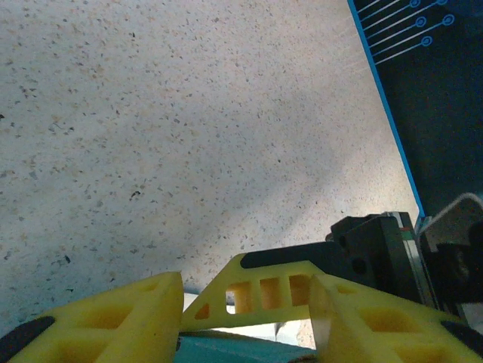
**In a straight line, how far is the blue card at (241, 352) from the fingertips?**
1.9 centimeters

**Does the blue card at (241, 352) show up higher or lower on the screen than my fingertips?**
lower

